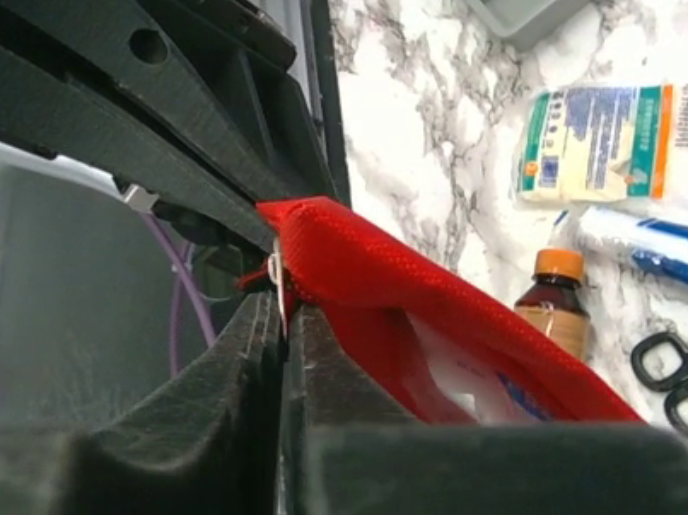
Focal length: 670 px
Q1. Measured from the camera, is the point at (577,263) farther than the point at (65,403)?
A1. No.

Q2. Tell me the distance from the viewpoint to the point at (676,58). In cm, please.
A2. 45.0 cm.

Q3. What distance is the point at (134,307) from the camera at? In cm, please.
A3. 65.6 cm.

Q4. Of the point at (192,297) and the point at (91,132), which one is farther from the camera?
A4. The point at (192,297).

